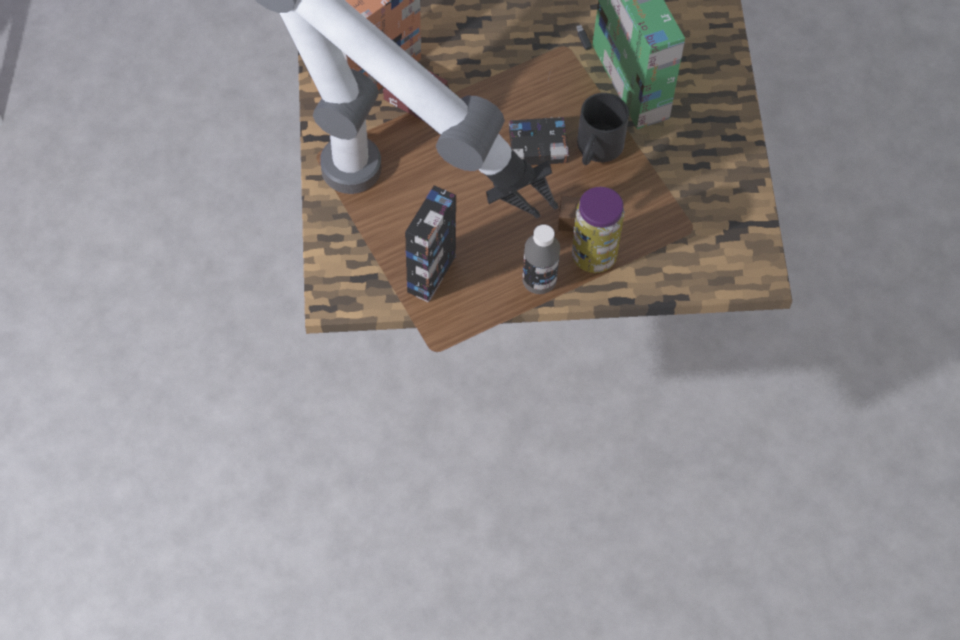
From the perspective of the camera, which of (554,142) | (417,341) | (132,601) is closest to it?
(554,142)

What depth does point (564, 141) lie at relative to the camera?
292.2 centimetres

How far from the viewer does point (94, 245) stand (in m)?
3.814

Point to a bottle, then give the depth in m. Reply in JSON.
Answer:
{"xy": [541, 261], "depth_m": 2.733}

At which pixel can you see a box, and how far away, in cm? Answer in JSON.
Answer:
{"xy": [640, 55], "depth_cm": 283.2}

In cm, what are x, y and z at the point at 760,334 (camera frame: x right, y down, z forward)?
(58.3, 3.0, 374.2)

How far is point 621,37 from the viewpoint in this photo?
9.487ft

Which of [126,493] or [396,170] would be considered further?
[126,493]

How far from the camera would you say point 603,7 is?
9.607ft

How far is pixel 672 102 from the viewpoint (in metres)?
2.941

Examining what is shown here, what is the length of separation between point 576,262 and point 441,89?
40.9 cm

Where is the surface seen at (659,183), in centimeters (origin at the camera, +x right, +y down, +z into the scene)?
(29.1, -22.1, 292.1)

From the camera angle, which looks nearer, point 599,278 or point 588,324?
point 599,278

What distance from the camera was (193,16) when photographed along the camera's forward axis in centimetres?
410.4

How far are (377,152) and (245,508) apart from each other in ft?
3.122

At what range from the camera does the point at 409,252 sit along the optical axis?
8.862 ft

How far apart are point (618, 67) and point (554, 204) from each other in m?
0.326

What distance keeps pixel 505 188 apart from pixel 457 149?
0.146 metres

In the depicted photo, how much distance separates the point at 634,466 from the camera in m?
3.595
